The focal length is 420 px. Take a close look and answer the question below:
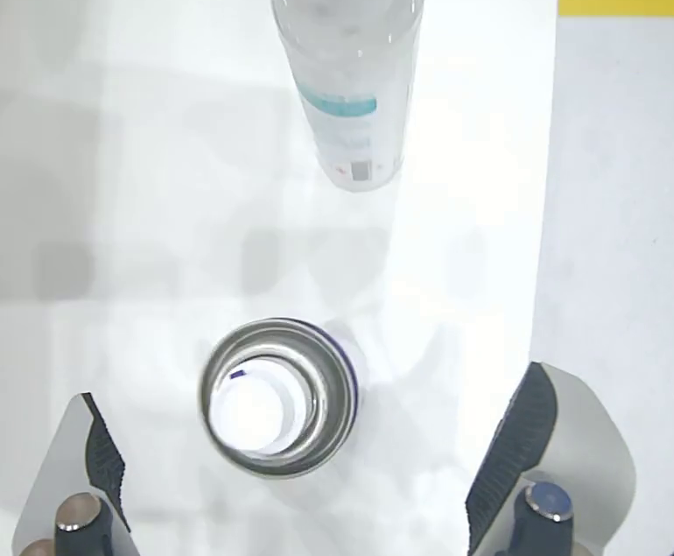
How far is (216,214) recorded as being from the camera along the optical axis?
22.1 centimetres

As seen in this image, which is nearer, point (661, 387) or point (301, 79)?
point (301, 79)

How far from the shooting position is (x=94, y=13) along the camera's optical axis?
24.3cm

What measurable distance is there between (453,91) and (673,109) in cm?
83.7

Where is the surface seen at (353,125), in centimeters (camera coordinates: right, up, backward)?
(0.4, 4.7, -14.5)

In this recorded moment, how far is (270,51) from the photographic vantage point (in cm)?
22.8

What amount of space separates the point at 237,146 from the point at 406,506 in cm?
19.8

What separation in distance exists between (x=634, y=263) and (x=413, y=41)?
813 mm

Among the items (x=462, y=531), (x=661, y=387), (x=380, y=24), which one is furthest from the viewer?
(x=661, y=387)

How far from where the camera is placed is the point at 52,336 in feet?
0.74

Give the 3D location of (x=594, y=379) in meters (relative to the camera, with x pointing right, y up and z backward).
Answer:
(0.455, -0.184, -0.741)

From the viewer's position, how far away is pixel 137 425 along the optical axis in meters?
0.21

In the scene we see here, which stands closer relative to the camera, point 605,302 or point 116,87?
point 116,87

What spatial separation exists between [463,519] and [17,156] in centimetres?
30.6

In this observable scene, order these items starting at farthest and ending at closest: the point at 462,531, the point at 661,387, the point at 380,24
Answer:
the point at 661,387 → the point at 462,531 → the point at 380,24

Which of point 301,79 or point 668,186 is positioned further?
point 668,186

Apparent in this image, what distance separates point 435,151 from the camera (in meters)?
0.21

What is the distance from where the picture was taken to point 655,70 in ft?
2.68

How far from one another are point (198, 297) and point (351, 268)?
0.08m

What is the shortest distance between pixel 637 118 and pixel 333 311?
85.9 centimetres

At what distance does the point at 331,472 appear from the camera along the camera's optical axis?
19.9 cm

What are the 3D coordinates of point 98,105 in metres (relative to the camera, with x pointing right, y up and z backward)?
(-0.130, 0.091, -0.236)

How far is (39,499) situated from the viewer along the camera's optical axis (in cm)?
7.1
